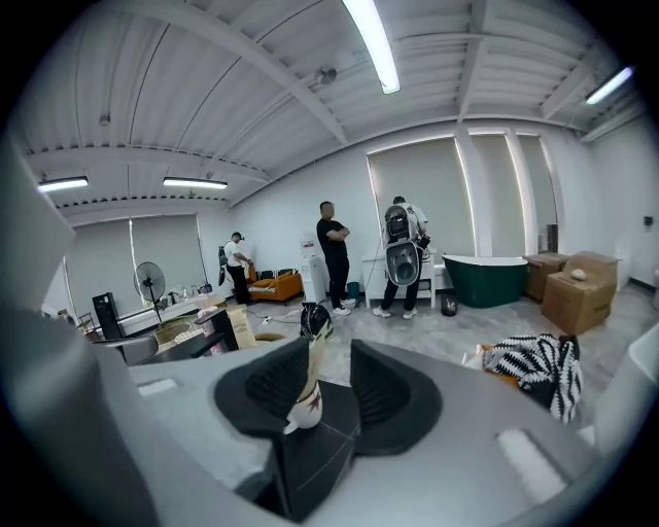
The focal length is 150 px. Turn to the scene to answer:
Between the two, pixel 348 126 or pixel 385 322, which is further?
pixel 348 126

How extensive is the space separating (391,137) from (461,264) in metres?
2.391

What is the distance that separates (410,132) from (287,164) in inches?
97.48

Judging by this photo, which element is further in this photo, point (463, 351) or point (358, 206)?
point (358, 206)

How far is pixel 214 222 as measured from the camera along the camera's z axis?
3942 mm

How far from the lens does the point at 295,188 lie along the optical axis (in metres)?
3.246

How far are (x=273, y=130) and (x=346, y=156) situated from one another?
4.610 ft

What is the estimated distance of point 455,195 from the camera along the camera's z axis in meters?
2.035

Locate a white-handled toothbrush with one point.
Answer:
(313,370)

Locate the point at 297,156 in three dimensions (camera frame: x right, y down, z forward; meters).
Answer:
(-0.686, -2.204, 2.814)

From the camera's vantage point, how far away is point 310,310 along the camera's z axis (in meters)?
1.689

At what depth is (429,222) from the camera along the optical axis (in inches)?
91.17

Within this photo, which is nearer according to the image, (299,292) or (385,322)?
(385,322)

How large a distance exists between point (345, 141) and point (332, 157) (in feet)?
1.786

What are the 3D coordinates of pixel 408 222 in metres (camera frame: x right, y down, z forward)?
(0.826, -0.430, 1.520)

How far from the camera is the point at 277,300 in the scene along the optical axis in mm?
3086

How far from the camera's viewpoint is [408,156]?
2.228m

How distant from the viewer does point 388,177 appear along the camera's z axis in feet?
8.064
